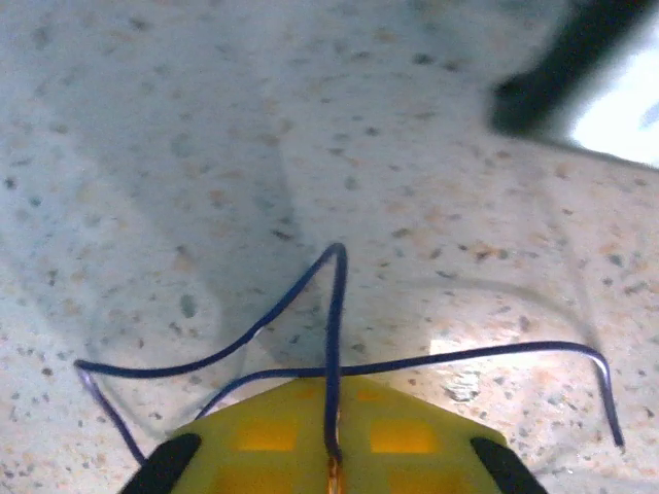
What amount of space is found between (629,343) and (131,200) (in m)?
0.107

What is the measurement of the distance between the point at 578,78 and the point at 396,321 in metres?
0.055

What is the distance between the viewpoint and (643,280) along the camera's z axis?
7.9 centimetres

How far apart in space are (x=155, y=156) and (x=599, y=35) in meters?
0.078

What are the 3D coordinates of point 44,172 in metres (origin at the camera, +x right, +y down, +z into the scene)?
(-0.055, -0.014, 0.076)

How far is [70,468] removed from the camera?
0.349 feet

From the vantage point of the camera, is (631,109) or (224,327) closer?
(631,109)

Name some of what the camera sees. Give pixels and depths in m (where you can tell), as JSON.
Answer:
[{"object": "speckled beige tabletop", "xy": [206, 154], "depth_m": 0.073}, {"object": "thin dark blue wire", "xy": [332, 350]}]

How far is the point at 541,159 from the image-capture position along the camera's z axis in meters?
0.071

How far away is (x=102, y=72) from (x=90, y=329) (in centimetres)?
5.5

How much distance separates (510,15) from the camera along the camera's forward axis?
0.206 feet

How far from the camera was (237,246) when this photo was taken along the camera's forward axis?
0.080m

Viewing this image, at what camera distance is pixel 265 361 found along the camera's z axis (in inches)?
3.55

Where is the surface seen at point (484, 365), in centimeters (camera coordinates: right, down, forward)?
(3.4, 2.6, 8.8)

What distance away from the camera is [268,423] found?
0.230 ft

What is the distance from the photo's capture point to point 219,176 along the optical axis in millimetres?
75
